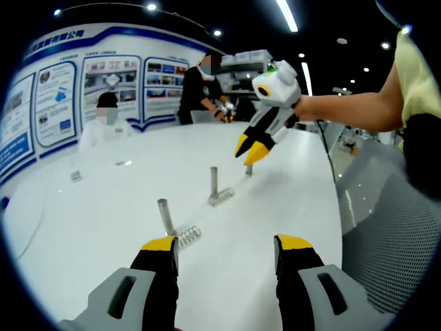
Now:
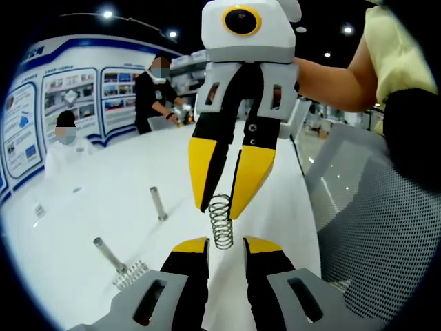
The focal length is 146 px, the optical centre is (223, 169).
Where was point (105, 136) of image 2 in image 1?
[143, 121]
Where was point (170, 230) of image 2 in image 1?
[222, 207]
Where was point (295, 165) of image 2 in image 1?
[329, 172]
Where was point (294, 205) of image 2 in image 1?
[324, 204]
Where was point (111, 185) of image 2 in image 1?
[160, 165]
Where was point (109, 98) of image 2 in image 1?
[151, 86]
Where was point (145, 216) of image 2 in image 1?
[197, 193]
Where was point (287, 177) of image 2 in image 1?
[321, 182]
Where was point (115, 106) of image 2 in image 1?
[157, 95]
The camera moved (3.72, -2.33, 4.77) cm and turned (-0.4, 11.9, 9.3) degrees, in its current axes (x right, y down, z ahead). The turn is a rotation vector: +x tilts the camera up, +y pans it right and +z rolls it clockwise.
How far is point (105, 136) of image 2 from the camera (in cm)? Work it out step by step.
Same point in image 1: (143, 121)
Lens distortion: too large to triangulate
Depth by eye ~ 164.8 cm
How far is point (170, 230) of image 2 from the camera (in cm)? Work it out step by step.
Same point in image 1: (222, 207)
Lens distortion: too large to triangulate
Depth by eye ~ 19.5 cm
